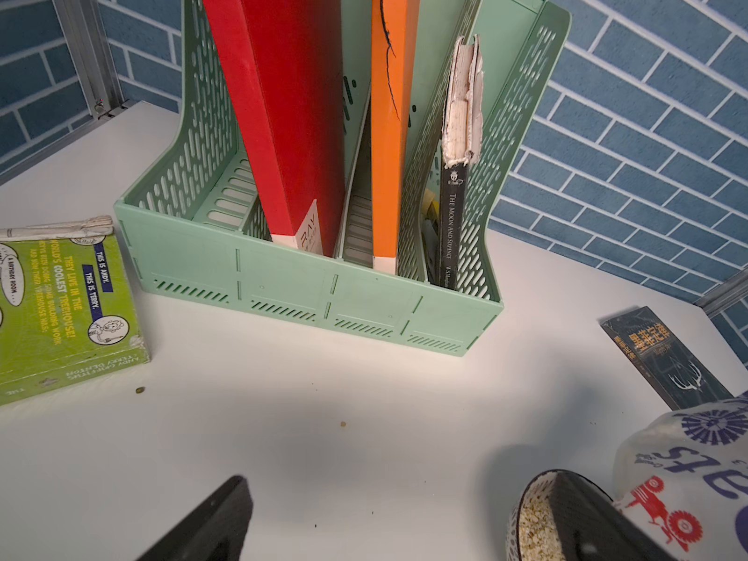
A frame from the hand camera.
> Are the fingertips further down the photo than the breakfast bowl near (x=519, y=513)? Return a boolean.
false
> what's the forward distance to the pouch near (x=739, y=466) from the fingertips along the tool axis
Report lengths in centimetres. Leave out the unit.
4.8
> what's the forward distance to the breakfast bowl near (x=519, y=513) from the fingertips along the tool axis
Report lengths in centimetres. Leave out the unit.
7.2
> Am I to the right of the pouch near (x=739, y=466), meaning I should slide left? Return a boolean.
false
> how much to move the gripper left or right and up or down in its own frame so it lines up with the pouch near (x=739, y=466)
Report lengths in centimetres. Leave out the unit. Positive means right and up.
17.8, -5.9
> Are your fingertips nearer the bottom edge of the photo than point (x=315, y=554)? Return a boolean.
false
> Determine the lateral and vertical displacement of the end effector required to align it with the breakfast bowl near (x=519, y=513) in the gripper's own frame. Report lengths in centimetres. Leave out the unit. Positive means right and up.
8.3, -13.7
